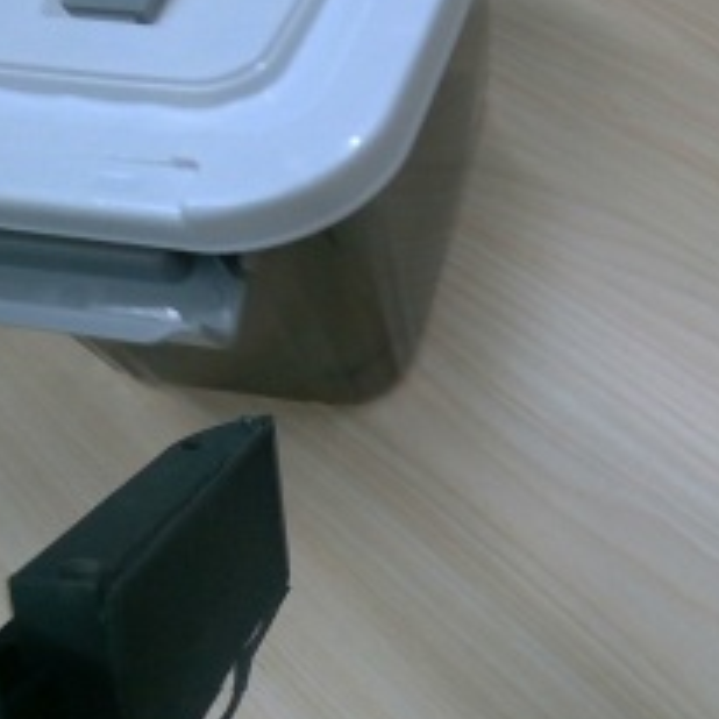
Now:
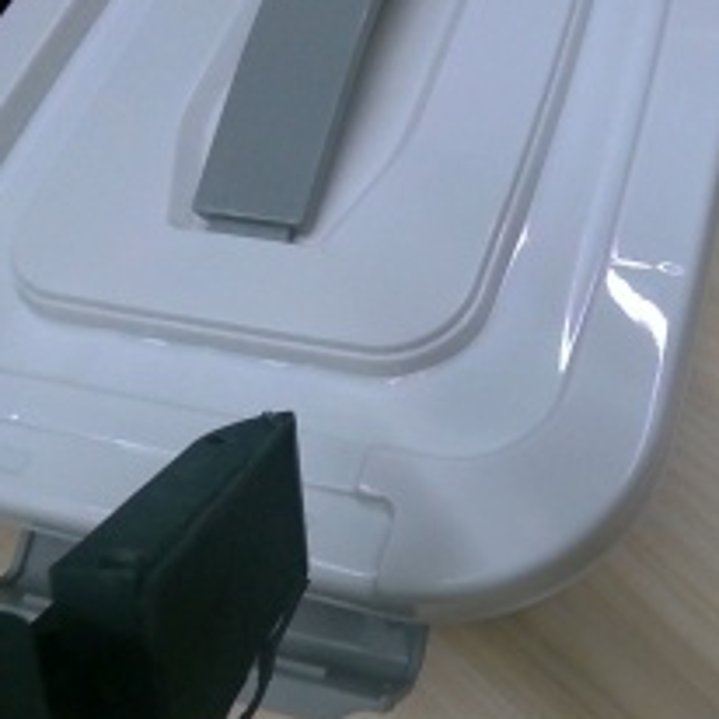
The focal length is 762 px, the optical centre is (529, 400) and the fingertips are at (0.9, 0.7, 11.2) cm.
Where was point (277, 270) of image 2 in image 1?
[126, 39]
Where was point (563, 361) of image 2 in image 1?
[333, 77]
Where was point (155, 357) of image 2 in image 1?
[29, 103]
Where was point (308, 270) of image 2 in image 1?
[151, 38]
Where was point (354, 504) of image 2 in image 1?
[171, 168]
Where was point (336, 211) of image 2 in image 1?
[174, 6]
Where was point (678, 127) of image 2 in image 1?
out of view
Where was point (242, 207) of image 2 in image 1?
[99, 0]
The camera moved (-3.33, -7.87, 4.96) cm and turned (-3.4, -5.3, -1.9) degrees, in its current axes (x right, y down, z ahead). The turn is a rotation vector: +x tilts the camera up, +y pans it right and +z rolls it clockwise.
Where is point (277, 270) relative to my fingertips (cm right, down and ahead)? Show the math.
In image 1: (126, 39)
Lens distortion: small
With the camera's turn undone = (126, 39) rotated by (3.4, 5.3, 1.9) degrees = (214, -13)
Parallax in y = -13 - 270 = -283 px
Pixels from centre = -13 - 400 = -413 px
Depth = (focal length * move down - pixels from centre * move ahead) / parallax = (762 * (-7.87) - (-413) * 4.96) / (-283) = (-5996.94 - (-2048.48)) / (-283) = -3948.46 / (-283) = 14.0 cm
Right of the camera = (x - centre x) * depth / focal length = (277 - 529) * 14.0 / 762 = -4.6 cm
Down from the camera = (y - centre y) * depth / focal length = (270 - 400) * 14.0 / 762 = -2.4 cm
From the fingertips = (right, down, depth) - fingertips = (-4.6, -2.4, 14.0) - (0.9, 0.7, 11.2) = (-5.5, -3.1, 2.8) cm
If I closed now, would that point be between the fingertips? no
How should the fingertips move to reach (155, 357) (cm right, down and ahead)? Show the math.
In image 1: (29, 103)
Lens distortion: small
With the camera's turn undone = (29, 103) rotated by (3.4, 5.3, 1.9) degrees = (124, 52)
Parallax in y = 52 - 357 = -305 px
Pixels from centre = 52 - 400 = -348 px
Depth = (focal length * move down - pixels from centre * move ahead) / parallax = (762 * (-7.87) - (-348) * 4.96) / (-305) = (-5996.94 - (-1726.08)) / (-305) = -4270.86 / (-305) = 14.0 cm
Right of the camera = (x - centre x) * depth / focal length = (155 - 529) * 14.0 / 762 = -6.9 cm
Down from the camera = (y - centre y) * depth / focal length = (357 - 400) * 14.0 / 762 = -0.8 cm
From the fingertips = (right, down, depth) - fingertips = (-6.9, -0.8, 14.0) - (0.9, 0.7, 11.2) = (-7.8, -1.5, 2.8) cm
If I closed now, would that point be between the fingertips? no
